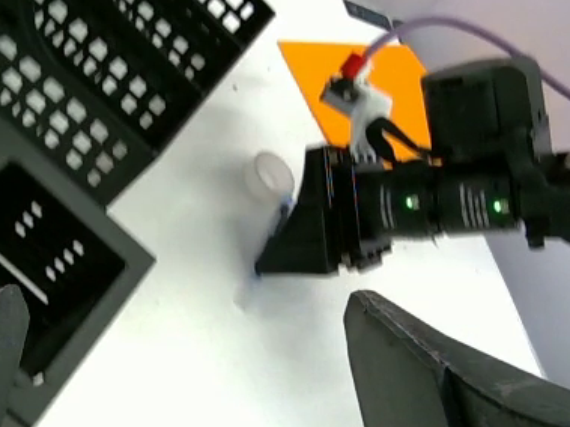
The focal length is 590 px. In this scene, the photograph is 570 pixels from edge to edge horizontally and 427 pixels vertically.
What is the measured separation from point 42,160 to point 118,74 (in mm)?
215

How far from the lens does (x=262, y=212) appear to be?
22.30 inches

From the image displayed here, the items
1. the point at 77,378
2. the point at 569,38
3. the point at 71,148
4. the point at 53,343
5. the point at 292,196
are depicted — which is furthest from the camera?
the point at 569,38

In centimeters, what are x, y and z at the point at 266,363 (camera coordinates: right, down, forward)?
(-1.6, 12.4, 48.9)

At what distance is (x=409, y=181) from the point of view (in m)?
0.43

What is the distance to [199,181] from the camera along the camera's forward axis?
0.53m

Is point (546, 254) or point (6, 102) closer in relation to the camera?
point (6, 102)

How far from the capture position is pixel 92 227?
281 mm

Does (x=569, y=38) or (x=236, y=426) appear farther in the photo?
(x=569, y=38)

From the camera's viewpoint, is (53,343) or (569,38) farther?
(569,38)

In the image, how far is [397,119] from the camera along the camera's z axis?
81.2 cm

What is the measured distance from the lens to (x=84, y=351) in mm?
252

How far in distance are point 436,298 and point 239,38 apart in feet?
1.20

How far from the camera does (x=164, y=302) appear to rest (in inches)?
17.59

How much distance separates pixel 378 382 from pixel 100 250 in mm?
201

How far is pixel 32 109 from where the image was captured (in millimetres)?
394

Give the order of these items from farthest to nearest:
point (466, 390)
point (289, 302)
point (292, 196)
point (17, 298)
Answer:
point (292, 196) > point (289, 302) > point (17, 298) > point (466, 390)

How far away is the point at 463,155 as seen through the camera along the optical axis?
410 millimetres

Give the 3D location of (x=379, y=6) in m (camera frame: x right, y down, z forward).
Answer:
(0.145, -0.322, 0.957)

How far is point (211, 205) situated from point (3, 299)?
1.303 feet

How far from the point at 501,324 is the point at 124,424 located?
1.781ft

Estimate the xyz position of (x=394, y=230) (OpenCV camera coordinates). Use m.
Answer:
(0.077, 0.013, 0.439)

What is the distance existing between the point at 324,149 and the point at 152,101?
144 mm
